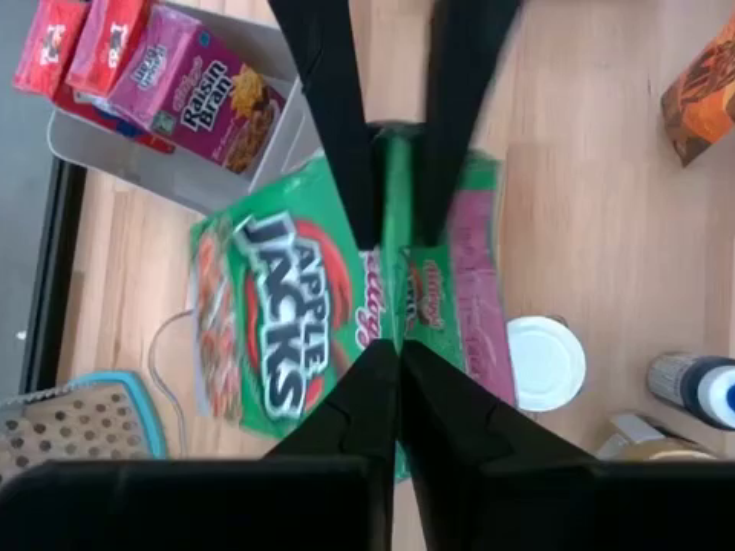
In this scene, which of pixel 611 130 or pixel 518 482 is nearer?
pixel 518 482

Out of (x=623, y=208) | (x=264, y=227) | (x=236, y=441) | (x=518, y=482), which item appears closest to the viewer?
(x=518, y=482)

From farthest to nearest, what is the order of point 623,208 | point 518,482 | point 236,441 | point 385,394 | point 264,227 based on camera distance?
point 236,441 → point 623,208 → point 264,227 → point 385,394 → point 518,482

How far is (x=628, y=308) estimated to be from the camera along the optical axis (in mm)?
325

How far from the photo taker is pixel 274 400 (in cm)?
15.6

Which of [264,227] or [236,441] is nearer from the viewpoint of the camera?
[264,227]

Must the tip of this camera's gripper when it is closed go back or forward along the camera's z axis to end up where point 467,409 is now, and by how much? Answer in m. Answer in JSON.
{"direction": "back", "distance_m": 0.037}

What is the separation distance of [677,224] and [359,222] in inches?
11.66

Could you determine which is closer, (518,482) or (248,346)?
(518,482)

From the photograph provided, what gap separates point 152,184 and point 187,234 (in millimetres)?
53

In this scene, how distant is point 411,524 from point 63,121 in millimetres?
411

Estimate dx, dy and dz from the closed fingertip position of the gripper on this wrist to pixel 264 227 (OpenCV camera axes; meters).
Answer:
(-0.042, -0.036, 0.056)

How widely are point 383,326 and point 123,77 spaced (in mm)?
292

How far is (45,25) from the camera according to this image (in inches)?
13.04

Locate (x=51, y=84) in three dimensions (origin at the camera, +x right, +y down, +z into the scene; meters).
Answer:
(-0.217, -0.131, 0.331)

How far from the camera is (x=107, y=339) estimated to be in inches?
17.29

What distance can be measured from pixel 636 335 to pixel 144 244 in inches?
15.64

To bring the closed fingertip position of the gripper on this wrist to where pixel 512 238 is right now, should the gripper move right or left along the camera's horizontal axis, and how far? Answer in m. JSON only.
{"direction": "right", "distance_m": 0.094}

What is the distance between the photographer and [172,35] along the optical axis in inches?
11.83

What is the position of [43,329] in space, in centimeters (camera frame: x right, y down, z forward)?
(-29.7, 5.0, 44.1)

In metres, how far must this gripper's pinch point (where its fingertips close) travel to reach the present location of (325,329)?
0.036

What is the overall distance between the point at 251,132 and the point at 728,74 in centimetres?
29.6

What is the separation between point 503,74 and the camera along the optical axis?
36.5 centimetres

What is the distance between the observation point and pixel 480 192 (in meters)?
0.129

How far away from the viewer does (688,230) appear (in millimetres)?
320

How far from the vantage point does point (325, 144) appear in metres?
0.099

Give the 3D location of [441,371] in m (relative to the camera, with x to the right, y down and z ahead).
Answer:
(0.013, 0.017, 0.087)
